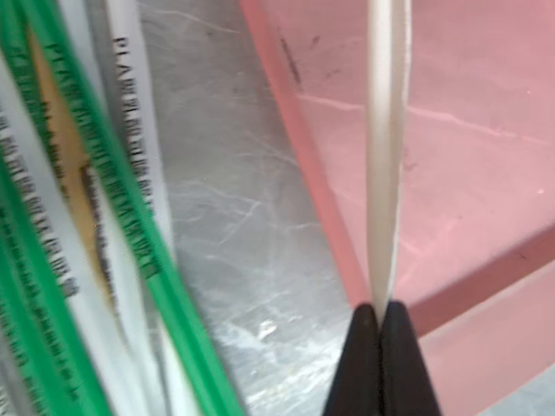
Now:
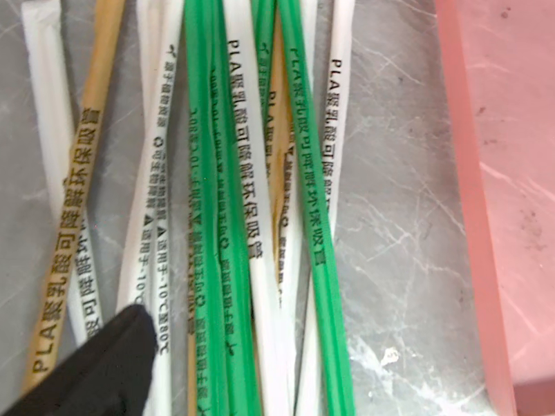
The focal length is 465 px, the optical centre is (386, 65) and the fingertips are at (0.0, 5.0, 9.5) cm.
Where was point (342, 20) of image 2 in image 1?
out of view
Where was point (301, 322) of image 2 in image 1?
[155, 333]
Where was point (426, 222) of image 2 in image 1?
[276, 184]
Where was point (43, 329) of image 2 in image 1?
out of view
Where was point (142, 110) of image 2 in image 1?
out of view
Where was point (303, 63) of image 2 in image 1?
[70, 57]
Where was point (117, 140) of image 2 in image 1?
out of view
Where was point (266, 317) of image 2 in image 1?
[102, 350]
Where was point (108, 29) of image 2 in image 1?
out of view
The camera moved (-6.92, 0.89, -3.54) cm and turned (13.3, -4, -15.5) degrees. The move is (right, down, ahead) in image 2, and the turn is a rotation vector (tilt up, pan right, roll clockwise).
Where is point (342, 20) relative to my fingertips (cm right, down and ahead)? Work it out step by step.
Same point in image 1: out of view, so can't triangulate
Depth ≈ 23.6 cm
Right of the camera ≈ -2.2 cm
Down from the camera ≈ -2.1 cm
Offset = (right, down, depth) - fingertips = (-2.2, -2.1, 23.6) - (0.0, 5.0, 9.5) = (-2.2, -7.1, 14.1) cm
Between the fingers? no
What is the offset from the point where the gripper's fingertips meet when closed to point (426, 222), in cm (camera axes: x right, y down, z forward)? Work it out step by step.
Same point in image 1: (276, 184)
Lens distortion: small
Without the rotation = (276, 184) rotated by (-13.3, 4, 15.5) degrees = (257, 271)
Shift in x = 257 - 426 = -169 px
Pixels from centre = 257 - 386 = -129 px
Depth = (focal length · move right - pixels from centre · move ahead) / shift = (465 · (-6.92) - (-129) · (-3.54)) / (-169) = (-3217.8 - 456.66) / (-169) = -3674.46 / (-169) = 21.7 cm
Right of the camera ≈ 1.9 cm
Down from the camera ≈ 6.9 cm
Offset = (right, down, depth) - fingertips = (1.9, 6.9, 21.7) - (0.0, 5.0, 9.5) = (1.9, 1.9, 12.2) cm
Between the fingers? no
